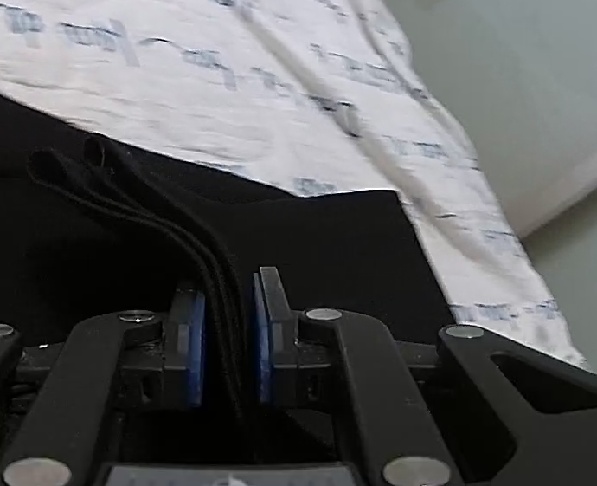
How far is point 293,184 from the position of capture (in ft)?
1.054

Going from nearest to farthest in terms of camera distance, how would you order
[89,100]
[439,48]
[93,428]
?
1. [93,428]
2. [89,100]
3. [439,48]

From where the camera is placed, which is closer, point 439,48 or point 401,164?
point 401,164

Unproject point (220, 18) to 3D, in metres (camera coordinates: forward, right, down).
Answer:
(0.349, -0.043, -0.126)

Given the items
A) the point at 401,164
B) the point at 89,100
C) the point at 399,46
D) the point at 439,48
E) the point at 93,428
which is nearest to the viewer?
the point at 93,428

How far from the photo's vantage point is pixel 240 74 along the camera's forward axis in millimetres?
334

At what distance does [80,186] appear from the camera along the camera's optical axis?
14.9 centimetres

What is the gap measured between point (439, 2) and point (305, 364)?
794 mm

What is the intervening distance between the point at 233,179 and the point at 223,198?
0.046 feet

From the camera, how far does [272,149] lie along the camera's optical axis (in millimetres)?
322

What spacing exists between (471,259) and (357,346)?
34.2 cm

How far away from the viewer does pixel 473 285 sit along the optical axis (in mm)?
408

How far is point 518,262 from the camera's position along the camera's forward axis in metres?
0.495

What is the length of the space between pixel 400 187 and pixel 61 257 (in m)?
0.255

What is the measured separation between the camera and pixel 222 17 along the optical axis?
35.2 cm

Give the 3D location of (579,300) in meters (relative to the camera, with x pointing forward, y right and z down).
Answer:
(0.713, 0.329, 0.076)

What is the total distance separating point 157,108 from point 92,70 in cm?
3.4

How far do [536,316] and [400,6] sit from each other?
1.755 ft

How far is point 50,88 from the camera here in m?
0.233

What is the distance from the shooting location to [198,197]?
0.810 ft

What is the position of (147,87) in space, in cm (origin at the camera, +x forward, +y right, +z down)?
(27.5, -6.6, -6.8)

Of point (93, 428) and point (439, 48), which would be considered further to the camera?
point (439, 48)
